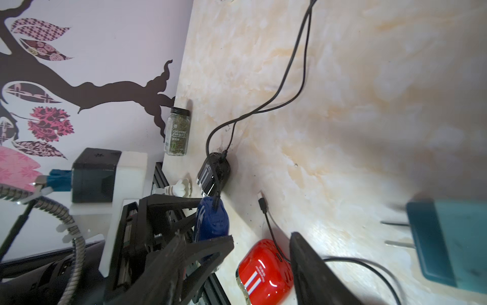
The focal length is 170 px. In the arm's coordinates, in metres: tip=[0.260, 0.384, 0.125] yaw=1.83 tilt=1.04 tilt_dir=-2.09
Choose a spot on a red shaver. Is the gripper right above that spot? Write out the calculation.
Red shaver: at (261, 271)
Where the gripper would land: (328, 218)
Error right in the picture ≈ -0.061 m
Error up in the picture ≈ -0.056 m
Picture right, in the arm's axes = (cos(yaw), sin(yaw)) = (cos(1.83), sin(1.83)) = (-0.256, 0.967)
Picture up, in the arm's axes = (-sin(yaw), cos(yaw)) = (-0.967, -0.256)
Move = error right × picture right + error up × picture up = -0.061 × (-0.256, 0.967) + (-0.056) × (-0.967, -0.256) = (0.070, -0.045) m
Goal = tip + move = (0.260, 0.384) + (0.070, -0.045) = (0.330, 0.339) m
Length of the move = √(0.070² + (-0.045)²) = 0.083 m
Lined up (within 0.02 m)? 0.083 ≥ 0.02, so no
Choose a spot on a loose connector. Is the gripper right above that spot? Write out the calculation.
Loose connector: at (262, 201)
Where the gripper would land: (328, 218)
Error right in the picture ≈ -0.079 m
Error up in the picture ≈ 0.009 m
Picture right, in the arm's axes = (cos(yaw), sin(yaw)) = (cos(1.83), sin(1.83)) = (-0.256, 0.967)
Picture up, in the arm's axes = (-sin(yaw), cos(yaw)) = (-0.967, -0.256)
Move = error right × picture right + error up × picture up = -0.079 × (-0.256, 0.967) + 0.009 × (-0.967, -0.256) = (0.012, -0.079) m
Goal = tip + move = (0.260, 0.384) + (0.012, -0.079) = (0.272, 0.305) m
Length of the move = √(0.012² + (-0.079)²) = 0.080 m
Lined up (within 0.02 m)? 0.080 ≥ 0.02, so no
